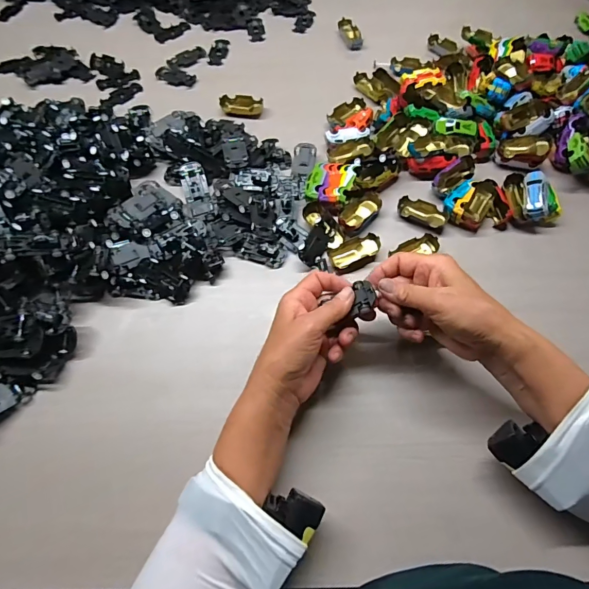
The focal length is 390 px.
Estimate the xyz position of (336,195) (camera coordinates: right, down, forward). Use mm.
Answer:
(56, -126, 482)

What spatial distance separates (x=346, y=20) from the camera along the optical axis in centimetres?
65.3

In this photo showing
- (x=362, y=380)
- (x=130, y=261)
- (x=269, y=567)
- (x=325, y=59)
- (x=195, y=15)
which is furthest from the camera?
(x=195, y=15)

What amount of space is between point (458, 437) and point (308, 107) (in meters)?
0.491

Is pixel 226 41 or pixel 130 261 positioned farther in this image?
pixel 226 41

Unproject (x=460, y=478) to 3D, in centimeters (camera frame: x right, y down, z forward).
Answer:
(15.3, 16.6, 34.6)

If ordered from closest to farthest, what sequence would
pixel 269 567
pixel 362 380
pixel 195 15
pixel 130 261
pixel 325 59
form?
pixel 269 567, pixel 362 380, pixel 130 261, pixel 325 59, pixel 195 15

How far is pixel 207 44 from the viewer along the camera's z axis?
67.0 cm

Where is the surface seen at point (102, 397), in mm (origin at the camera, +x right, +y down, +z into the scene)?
(-197, 106, 447)

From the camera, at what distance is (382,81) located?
59.0cm

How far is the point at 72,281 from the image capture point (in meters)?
0.467

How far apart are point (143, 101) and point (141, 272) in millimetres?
313

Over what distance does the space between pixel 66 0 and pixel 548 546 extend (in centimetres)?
108.0

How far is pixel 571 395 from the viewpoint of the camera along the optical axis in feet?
0.963

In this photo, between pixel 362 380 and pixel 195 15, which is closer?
pixel 362 380

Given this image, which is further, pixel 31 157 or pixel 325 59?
pixel 325 59

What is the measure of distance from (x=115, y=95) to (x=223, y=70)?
0.170m

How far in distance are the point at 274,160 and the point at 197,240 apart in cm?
16.6

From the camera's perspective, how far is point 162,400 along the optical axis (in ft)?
1.455

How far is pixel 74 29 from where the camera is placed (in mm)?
715

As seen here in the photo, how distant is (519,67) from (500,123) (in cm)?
10.0

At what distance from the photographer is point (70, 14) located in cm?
73.8

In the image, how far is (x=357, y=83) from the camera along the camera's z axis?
1.954ft
